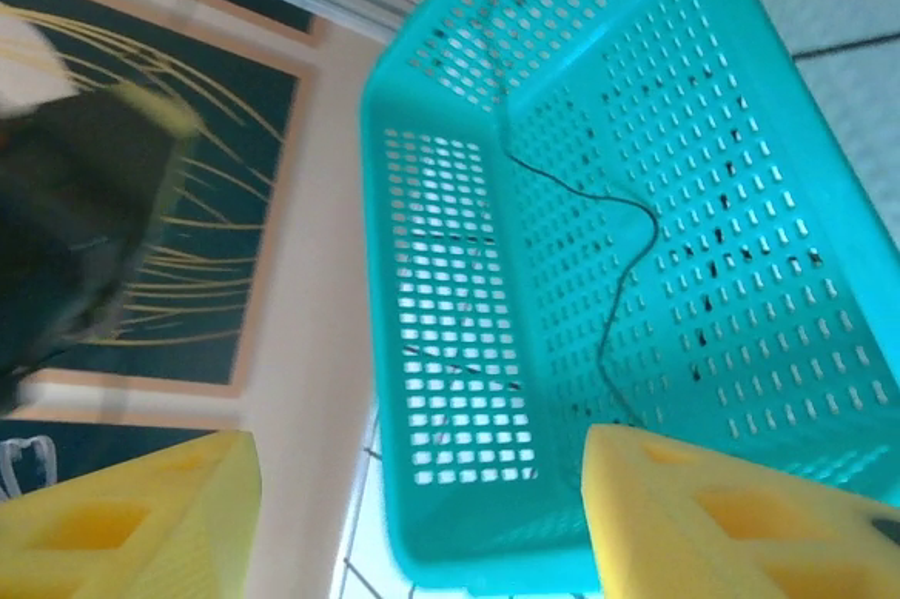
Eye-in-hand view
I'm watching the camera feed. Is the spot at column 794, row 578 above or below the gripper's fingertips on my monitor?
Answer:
In the shot, the spot at column 794, row 578 is below the gripper's fingertips.
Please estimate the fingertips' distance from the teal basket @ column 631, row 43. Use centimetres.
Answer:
About 36.0 cm straight-line.
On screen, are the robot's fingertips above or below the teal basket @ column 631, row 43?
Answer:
The robot's fingertips appear below the teal basket @ column 631, row 43 in the photo.
